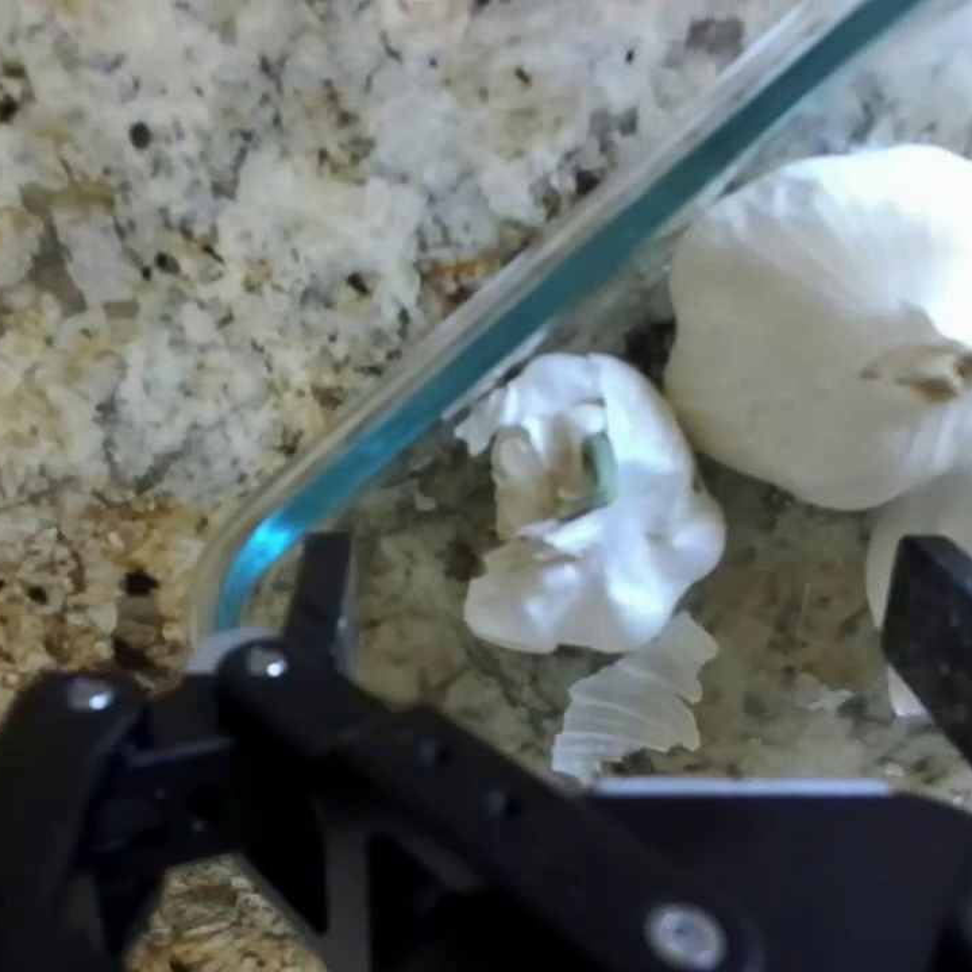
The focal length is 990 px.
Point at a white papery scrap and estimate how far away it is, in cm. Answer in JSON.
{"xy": [629, 710], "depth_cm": 21.2}
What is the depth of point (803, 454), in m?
0.16
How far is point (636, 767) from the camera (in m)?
0.22
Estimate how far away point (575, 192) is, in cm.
18.4
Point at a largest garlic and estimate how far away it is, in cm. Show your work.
Position in the image: (870, 342)
Edge pixels: (779, 169), (934, 475)
Size in the image = √((934 - 779)² + (475 - 169)²) = 343 px
Physical size ≈ 5.4 cm
Distance from the camera = focal length · physical size / size in the image = 990 · 5.4 / 343 = 15.6 cm
